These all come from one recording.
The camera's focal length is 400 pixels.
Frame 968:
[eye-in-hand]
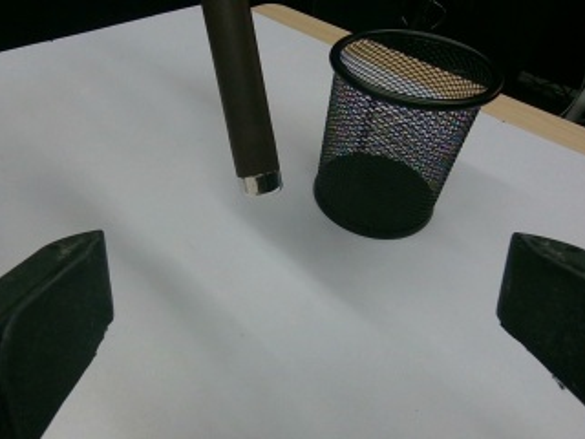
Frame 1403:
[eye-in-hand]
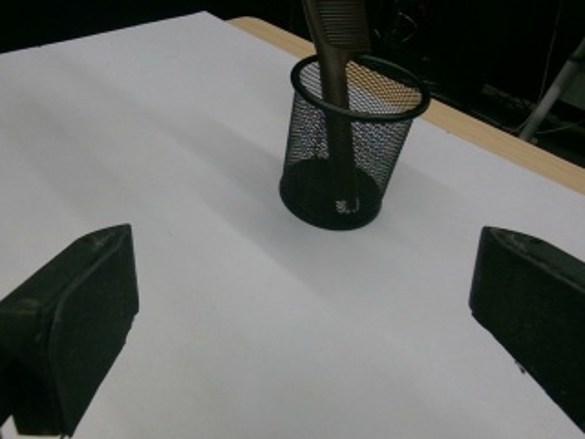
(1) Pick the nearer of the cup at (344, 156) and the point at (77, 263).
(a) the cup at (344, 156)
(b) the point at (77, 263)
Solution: (b) the point at (77, 263)
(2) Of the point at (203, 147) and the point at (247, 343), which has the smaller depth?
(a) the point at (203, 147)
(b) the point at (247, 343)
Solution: (b) the point at (247, 343)
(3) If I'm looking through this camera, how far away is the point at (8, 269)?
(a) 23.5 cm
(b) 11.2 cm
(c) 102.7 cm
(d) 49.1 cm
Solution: (a) 23.5 cm
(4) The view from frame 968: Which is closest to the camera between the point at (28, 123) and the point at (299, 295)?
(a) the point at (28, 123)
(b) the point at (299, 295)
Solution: (b) the point at (299, 295)
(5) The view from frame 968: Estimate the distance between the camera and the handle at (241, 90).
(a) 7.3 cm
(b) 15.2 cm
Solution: (b) 15.2 cm
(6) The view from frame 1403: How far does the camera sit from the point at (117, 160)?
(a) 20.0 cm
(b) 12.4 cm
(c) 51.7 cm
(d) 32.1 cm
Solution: (d) 32.1 cm
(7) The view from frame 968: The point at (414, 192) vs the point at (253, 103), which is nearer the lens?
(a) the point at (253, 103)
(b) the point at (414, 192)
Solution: (a) the point at (253, 103)
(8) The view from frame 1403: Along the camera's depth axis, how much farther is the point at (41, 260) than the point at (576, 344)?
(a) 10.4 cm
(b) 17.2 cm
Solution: (b) 17.2 cm
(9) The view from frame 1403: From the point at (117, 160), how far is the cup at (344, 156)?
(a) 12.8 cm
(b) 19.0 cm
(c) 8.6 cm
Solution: (b) 19.0 cm
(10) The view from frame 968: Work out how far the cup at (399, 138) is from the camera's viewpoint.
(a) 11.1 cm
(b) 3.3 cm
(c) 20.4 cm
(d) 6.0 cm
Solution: (c) 20.4 cm
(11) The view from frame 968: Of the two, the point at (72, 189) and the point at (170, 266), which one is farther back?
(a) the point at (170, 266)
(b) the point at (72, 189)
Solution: (b) the point at (72, 189)
